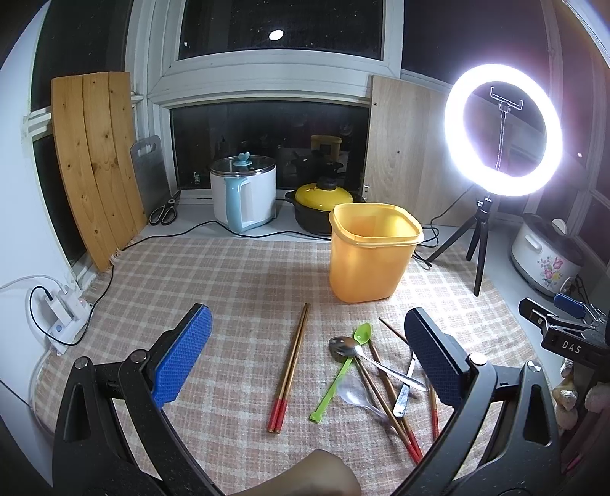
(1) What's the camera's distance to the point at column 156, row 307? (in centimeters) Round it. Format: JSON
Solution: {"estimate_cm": 35}
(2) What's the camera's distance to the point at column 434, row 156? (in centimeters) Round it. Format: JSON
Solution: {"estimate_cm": 58}
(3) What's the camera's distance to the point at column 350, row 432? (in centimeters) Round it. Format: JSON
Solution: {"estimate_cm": 21}
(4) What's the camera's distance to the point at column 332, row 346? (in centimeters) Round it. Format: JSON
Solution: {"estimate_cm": 32}
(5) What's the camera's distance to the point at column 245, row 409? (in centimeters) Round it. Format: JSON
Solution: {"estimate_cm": 23}
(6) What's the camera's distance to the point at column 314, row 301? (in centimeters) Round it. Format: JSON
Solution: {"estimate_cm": 40}
